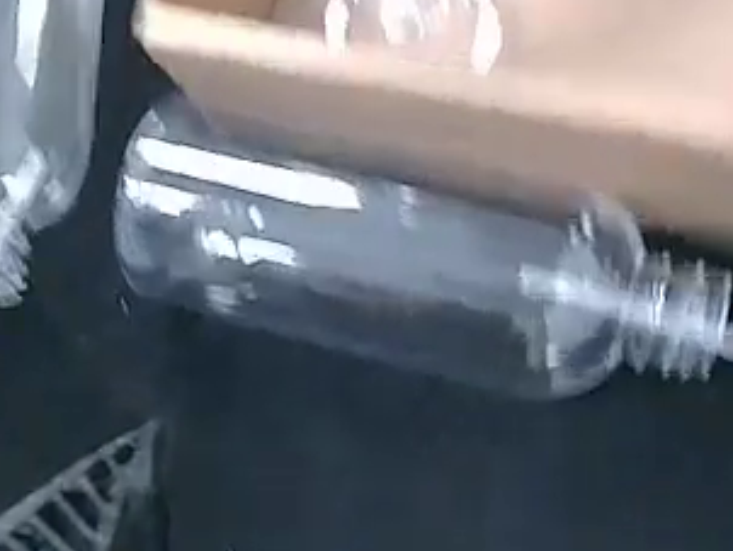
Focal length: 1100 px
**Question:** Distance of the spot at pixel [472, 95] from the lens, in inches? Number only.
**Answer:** 7.4

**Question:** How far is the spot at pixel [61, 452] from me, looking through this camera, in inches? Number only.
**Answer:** 9.6

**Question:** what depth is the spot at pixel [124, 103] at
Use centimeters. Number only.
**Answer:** 26.1

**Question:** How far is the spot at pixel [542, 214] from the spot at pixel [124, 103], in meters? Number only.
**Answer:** 0.107

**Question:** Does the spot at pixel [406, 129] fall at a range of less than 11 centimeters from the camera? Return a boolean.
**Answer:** False

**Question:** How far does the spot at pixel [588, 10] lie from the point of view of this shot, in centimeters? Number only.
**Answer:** 24.1

